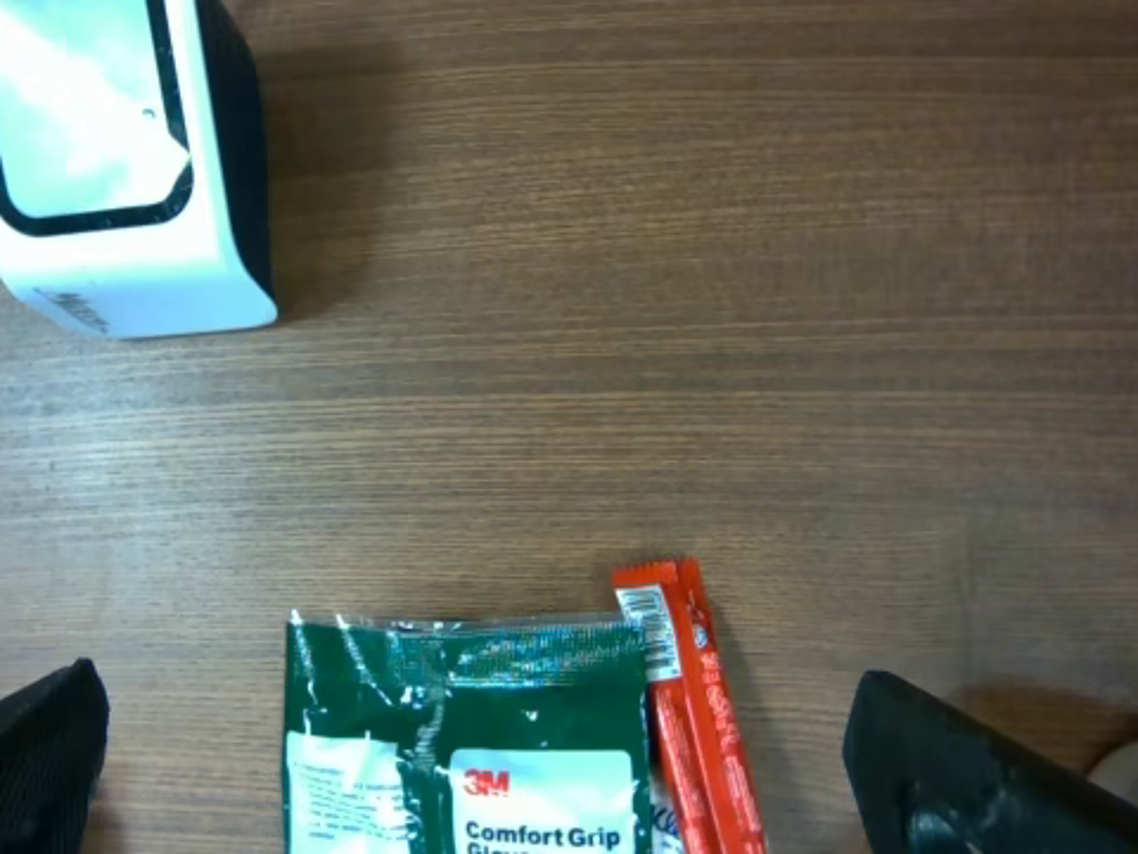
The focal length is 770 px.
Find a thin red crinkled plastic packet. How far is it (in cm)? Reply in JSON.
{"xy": [660, 589], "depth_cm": 27.1}
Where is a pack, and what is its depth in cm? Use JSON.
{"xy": [465, 724], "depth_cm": 26.1}
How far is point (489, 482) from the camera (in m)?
0.293
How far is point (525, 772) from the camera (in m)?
0.250
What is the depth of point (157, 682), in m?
0.305
